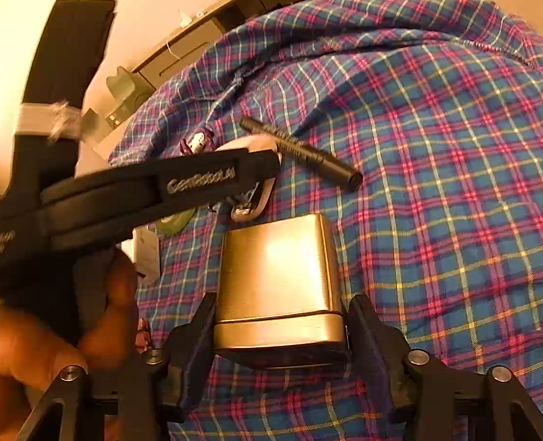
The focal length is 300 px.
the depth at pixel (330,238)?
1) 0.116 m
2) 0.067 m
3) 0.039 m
1

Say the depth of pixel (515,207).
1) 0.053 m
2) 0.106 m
2

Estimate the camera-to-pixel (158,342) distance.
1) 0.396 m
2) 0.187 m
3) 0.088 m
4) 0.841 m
2

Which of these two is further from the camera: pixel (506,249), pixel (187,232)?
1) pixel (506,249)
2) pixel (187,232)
2

